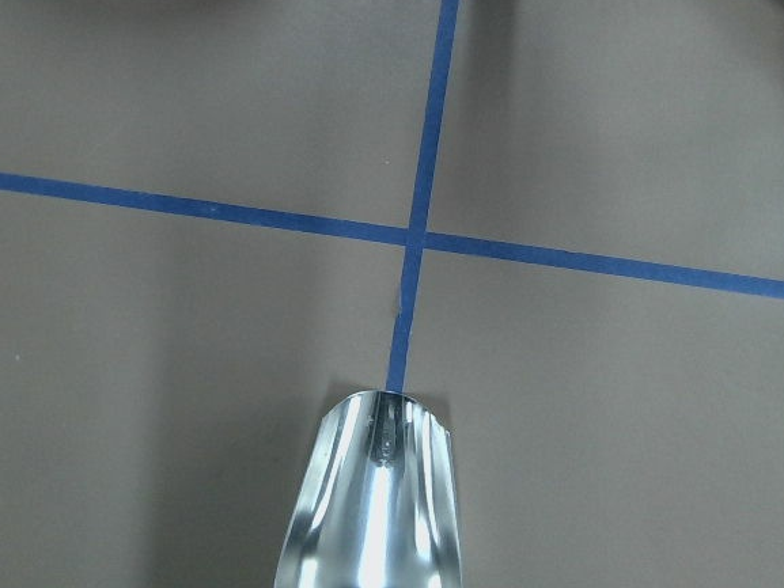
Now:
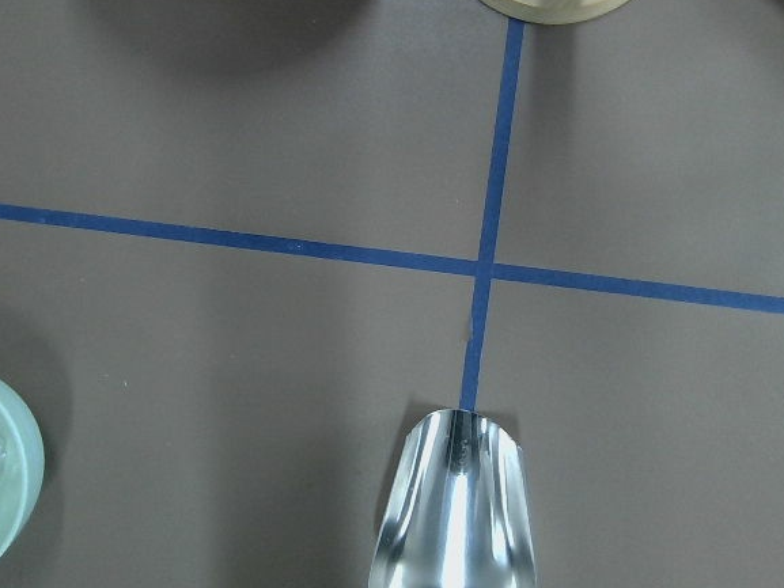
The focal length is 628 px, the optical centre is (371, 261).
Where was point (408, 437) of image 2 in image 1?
[324, 420]
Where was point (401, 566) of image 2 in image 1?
[315, 562]
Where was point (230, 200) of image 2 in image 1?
[138, 157]
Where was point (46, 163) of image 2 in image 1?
out of view
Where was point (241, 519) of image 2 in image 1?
[143, 510]
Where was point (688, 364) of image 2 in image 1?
[633, 345]
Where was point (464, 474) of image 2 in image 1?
[386, 461]
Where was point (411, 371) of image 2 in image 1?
[333, 348]
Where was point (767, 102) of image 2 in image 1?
[721, 63]
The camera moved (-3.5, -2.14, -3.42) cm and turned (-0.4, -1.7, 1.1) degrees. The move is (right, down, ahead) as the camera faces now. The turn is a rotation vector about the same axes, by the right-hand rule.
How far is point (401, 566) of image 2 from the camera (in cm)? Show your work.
Match in image 1: (315, 562)
Lens distortion: small
With the camera's turn undone = (315, 562) rotated by (0.4, 1.7, -1.1) degrees = (340, 557)
Shift in x = 340 − 401 = -61 px
Pixels from centre = 340 − 371 = -31 px
Depth = (focal length × move right − pixels from centre × move ahead) / shift = (628 × (-3.5) − (-31) × (-3.42)) / (-61) = (-2198 − 106.02) / (-61) = -2304.02 / (-61) = 37.8 cm
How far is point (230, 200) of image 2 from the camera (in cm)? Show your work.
Match in image 1: (138, 157)
Lens distortion: small
With the camera's turn undone = (138, 157) rotated by (0.4, 1.7, -1.1) degrees = (157, 158)
Shift in x = 157 − 230 = -73 px
Pixels from centre = 157 − 371 = -214 px
Depth = (focal length × move right − pixels from centre × move ahead) / shift = (628 × (-3.5) − (-214) × (-3.42)) / (-73) = (-2198 − 731.88) / (-73) = -2929.88 / (-73) = 40.1 cm
